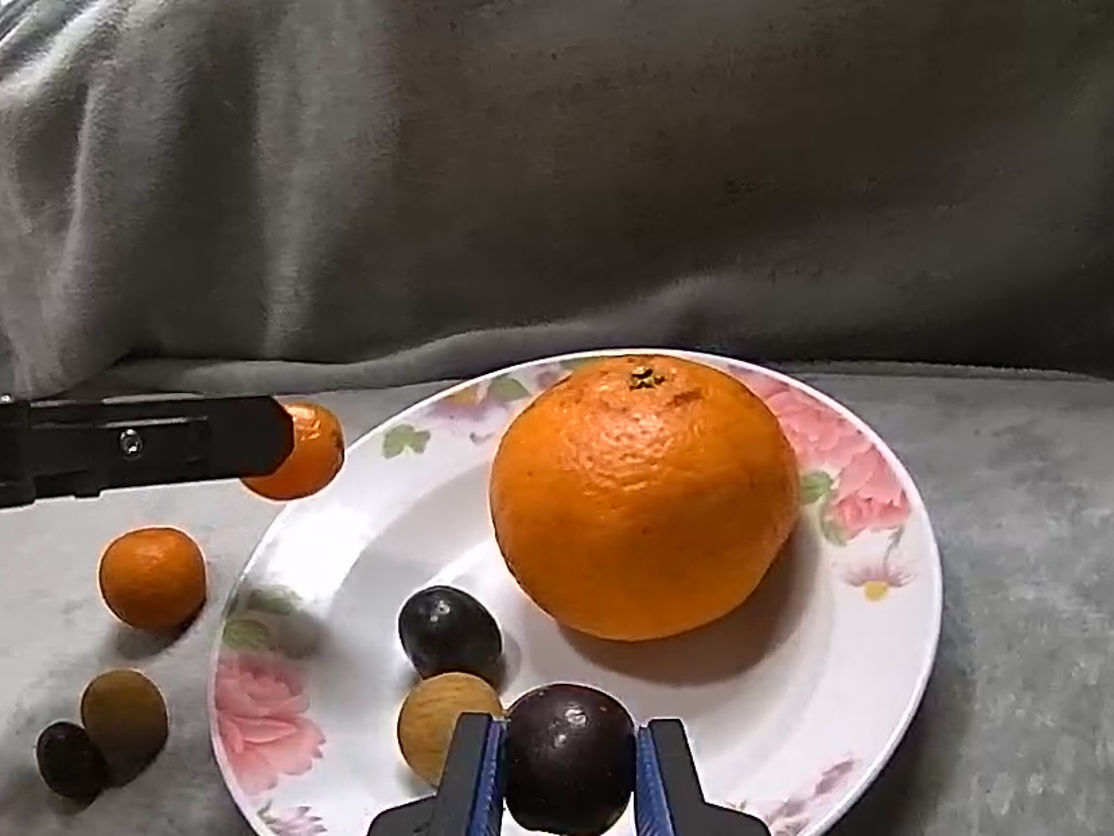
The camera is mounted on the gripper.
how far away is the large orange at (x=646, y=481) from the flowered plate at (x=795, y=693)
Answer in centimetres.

5.8 centimetres

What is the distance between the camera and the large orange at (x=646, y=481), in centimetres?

17.1 centimetres

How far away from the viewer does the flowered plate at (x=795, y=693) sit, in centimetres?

17.5 centimetres

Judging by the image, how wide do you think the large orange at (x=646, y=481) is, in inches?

2.8 inches

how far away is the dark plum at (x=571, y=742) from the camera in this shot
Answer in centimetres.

12.0 centimetres

